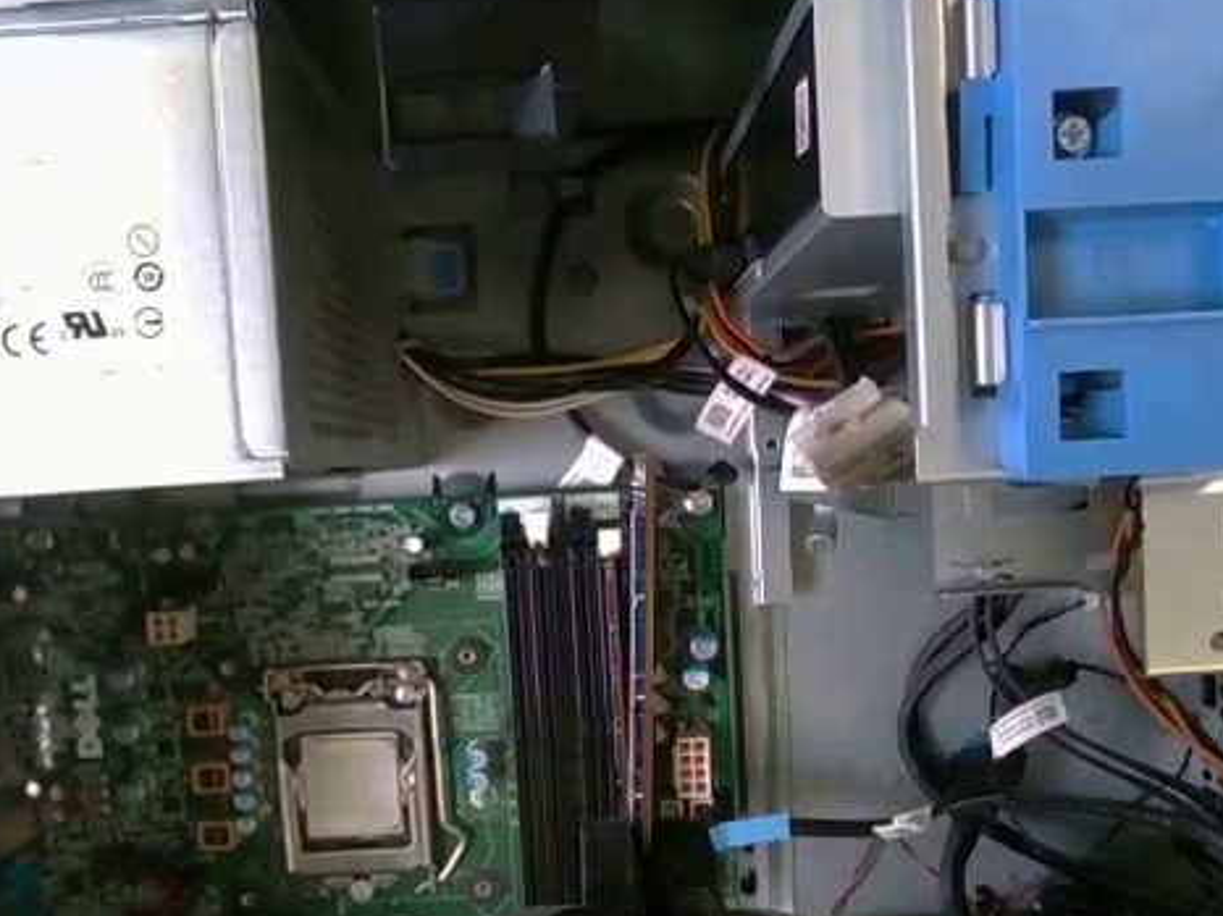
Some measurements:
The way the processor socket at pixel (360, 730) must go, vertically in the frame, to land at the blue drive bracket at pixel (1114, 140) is up.
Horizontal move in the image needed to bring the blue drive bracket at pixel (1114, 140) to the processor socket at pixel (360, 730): left.
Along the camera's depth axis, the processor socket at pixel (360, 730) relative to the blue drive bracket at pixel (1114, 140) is farther.
